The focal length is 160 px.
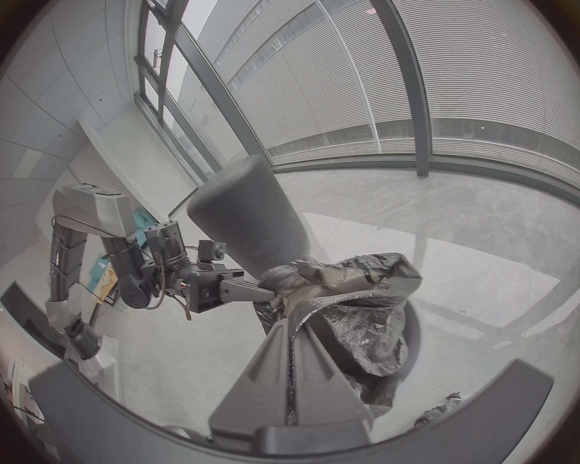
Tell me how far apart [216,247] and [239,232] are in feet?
0.82

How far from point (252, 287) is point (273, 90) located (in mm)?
1225

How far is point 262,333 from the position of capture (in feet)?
1.63

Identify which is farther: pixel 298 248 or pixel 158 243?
pixel 298 248

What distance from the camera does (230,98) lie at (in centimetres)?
111.9

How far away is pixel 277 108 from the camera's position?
98.6 cm

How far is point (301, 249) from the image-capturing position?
0.60 m

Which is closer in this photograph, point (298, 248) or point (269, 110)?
point (298, 248)

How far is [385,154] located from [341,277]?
37.18 inches

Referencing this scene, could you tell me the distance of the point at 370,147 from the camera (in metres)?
0.82

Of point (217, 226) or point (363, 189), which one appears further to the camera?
point (363, 189)

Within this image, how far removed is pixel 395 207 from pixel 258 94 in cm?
118.0

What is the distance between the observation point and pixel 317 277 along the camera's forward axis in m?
0.16

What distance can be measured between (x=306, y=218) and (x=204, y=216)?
521mm

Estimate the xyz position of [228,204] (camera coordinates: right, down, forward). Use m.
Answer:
(-0.162, -0.073, 0.409)

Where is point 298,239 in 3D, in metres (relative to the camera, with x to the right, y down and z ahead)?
(0.032, 0.026, 0.591)

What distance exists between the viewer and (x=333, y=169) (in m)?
1.06

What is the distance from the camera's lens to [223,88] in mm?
1043

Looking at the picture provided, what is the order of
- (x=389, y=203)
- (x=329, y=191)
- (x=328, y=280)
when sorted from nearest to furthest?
(x=328, y=280) → (x=389, y=203) → (x=329, y=191)

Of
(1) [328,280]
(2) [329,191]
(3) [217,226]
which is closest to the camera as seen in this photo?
(1) [328,280]

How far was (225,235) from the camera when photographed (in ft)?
1.51

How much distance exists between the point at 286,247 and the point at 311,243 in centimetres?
17.2

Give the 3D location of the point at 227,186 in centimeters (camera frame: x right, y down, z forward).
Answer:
(-16.1, -11.8, 39.3)
